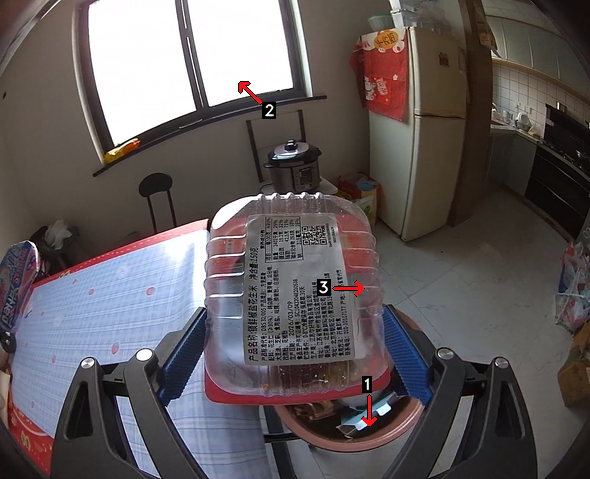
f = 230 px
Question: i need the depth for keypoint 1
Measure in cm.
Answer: approx. 26.5 centimeters

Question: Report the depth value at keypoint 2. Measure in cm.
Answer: approx. 117.1 centimeters

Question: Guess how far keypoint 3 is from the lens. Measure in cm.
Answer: approx. 10.7 centimeters

